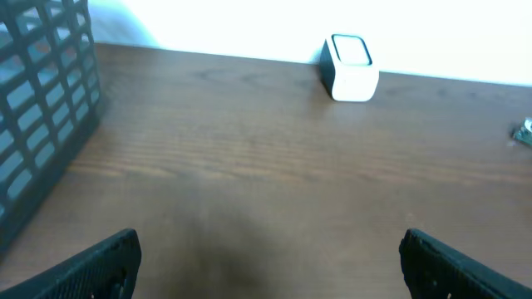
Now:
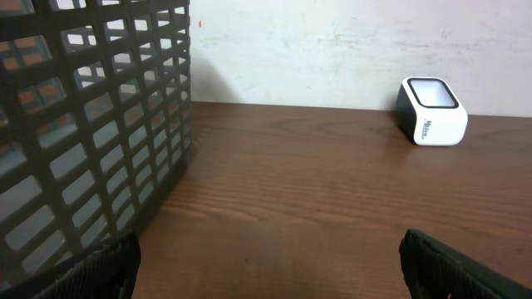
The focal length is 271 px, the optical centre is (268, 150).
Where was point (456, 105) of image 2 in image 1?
[370, 63]
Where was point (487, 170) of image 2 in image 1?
[387, 124]
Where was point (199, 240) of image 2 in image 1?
[115, 200]
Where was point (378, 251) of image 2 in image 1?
[288, 199]
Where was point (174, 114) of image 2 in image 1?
[71, 65]
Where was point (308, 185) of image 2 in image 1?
[230, 140]
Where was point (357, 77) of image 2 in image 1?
[284, 27]
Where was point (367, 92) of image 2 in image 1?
[295, 44]
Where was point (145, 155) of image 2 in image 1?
[35, 115]
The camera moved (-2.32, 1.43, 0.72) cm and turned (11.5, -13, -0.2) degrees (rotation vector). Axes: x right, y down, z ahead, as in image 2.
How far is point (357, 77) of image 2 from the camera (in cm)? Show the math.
Match in image 1: (284, 27)
Lens distortion: small
With the camera's turn undone = (284, 27) rotated by (-11.5, 13, 0.2) degrees = (345, 85)
Shift in x = 345 - 357 = -12 px
Pixels from centre = 345 - 268 = 77 px
Depth = (focal length * move right - pixels from centre * move ahead) / shift = (271 * (-2.32) - 77 * 0.72) / (-12) = (-628.72 - 55.44) / (-12) = -684.16 / (-12) = 57.0 cm
